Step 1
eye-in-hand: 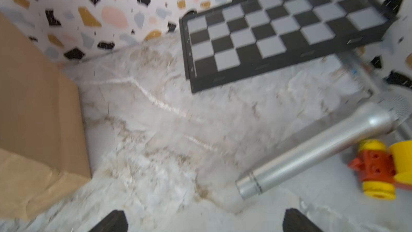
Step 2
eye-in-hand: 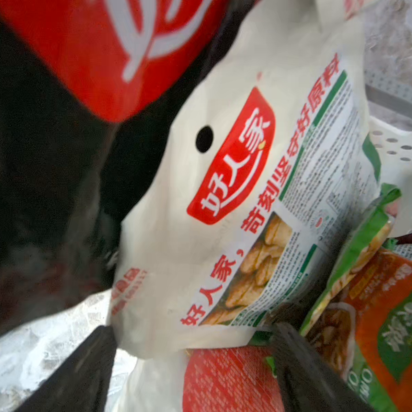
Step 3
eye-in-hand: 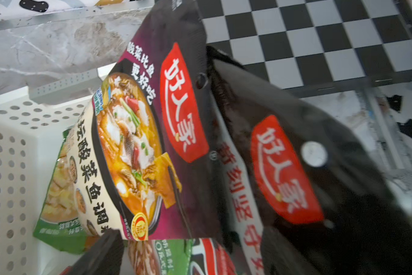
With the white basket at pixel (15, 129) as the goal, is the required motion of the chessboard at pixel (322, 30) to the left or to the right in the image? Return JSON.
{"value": "left"}
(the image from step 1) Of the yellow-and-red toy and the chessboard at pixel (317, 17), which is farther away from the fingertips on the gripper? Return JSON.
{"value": "chessboard"}
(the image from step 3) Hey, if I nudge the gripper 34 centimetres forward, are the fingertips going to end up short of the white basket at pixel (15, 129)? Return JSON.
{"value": false}
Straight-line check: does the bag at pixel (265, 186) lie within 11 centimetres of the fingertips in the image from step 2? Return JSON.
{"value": true}
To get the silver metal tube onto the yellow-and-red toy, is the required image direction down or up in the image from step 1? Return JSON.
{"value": "down"}
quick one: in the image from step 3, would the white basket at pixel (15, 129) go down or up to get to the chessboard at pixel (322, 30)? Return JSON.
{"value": "up"}
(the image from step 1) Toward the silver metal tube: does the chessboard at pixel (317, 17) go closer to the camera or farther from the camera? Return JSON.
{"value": "closer"}
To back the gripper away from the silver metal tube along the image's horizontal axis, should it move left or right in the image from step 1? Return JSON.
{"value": "left"}
